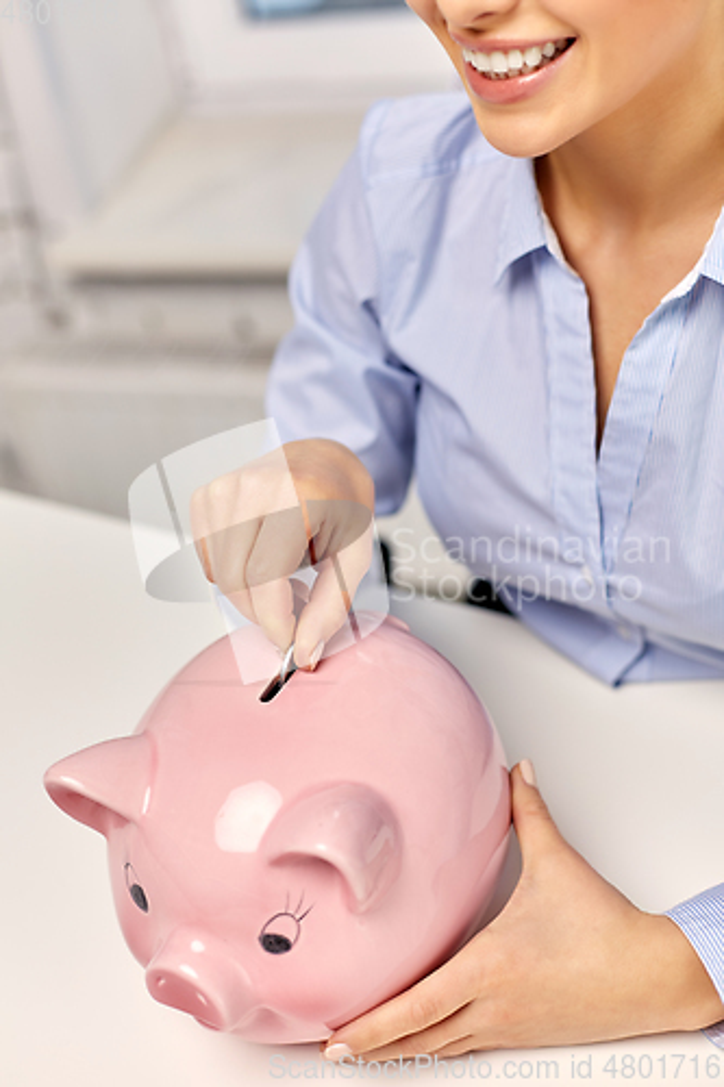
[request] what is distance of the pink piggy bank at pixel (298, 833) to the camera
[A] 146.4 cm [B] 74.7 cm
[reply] [B]
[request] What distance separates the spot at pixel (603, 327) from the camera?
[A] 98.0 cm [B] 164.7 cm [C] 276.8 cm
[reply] [A]
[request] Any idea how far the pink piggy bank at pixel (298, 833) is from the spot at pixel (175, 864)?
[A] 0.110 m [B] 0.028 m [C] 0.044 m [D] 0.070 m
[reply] [D]
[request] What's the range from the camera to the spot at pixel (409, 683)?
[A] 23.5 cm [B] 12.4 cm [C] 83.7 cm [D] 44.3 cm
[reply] [C]
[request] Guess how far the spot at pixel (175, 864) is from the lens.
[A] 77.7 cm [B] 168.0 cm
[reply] [A]
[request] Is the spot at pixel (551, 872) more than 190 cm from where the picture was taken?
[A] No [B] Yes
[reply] [A]
